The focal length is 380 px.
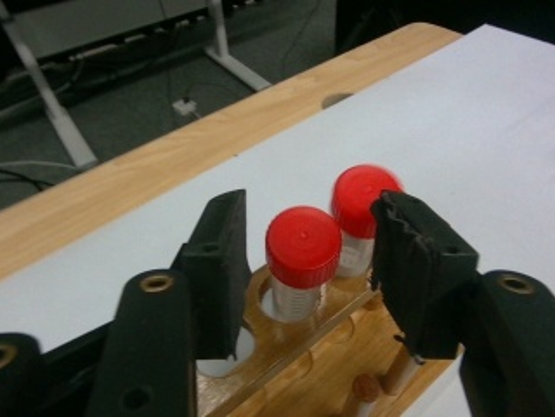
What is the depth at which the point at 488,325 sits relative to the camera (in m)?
0.062

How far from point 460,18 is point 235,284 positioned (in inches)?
53.99

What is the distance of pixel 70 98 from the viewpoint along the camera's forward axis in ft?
5.225

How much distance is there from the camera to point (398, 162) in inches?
12.48

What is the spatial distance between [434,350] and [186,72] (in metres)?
1.798

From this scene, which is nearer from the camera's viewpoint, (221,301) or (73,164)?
(221,301)

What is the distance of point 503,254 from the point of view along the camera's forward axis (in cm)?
25.1

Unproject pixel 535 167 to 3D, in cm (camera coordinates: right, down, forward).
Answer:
(21.1, -3.3, 30.6)

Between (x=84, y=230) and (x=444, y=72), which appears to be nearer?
(x=84, y=230)

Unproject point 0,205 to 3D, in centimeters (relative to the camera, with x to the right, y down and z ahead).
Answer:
(-88.7, -0.8, 119.8)

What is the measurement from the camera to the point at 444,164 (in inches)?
12.34

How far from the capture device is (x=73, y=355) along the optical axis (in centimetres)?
6.4

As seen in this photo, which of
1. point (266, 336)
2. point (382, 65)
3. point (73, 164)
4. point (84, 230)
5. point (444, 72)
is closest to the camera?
point (266, 336)

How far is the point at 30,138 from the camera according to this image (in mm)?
1432

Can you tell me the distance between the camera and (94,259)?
26.1cm

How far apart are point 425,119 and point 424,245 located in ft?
1.047

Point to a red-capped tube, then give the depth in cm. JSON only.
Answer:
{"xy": [302, 261], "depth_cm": 9.7}

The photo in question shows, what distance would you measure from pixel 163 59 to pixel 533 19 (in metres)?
1.481
